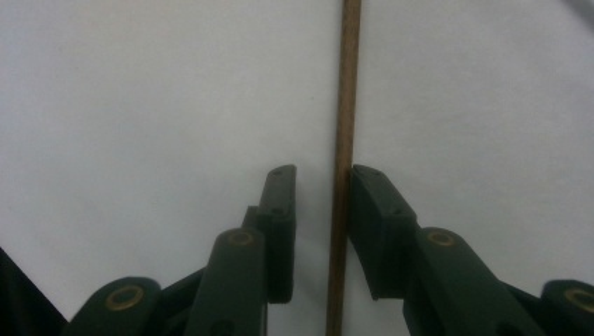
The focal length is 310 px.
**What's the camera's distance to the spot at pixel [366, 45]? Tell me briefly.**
4.5 inches or so.

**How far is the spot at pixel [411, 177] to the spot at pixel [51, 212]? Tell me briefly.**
~5.4 inches

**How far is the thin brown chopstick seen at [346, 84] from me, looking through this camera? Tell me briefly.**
Estimated at 4.3 inches.

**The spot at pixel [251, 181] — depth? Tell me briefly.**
Estimated at 4.5 inches.

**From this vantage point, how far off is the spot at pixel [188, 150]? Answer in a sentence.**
The camera is 4.5 inches from the spot at pixel [188, 150].

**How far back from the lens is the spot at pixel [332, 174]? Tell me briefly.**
Close to 4.4 inches.

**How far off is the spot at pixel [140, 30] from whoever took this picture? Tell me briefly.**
Maybe 4.6 inches.

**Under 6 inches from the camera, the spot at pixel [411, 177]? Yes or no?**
yes

